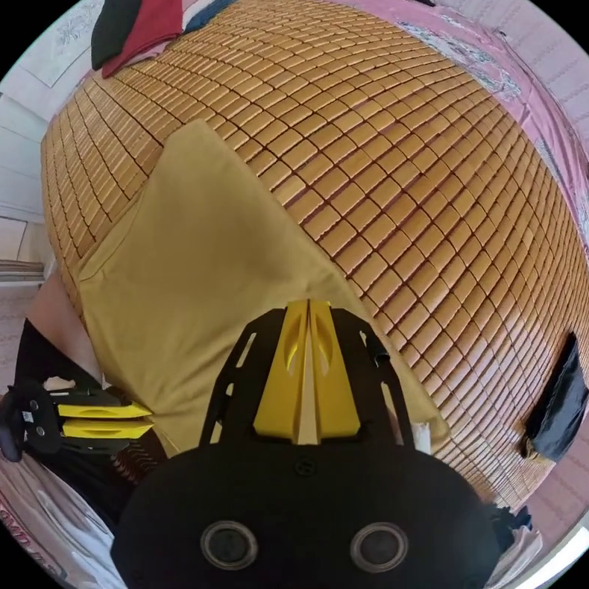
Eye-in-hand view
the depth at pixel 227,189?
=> 21.5 cm
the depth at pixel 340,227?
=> 21.4 cm
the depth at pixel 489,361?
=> 20.1 cm
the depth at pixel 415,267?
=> 21.1 cm
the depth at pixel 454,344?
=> 20.6 cm
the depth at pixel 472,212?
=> 20.2 cm
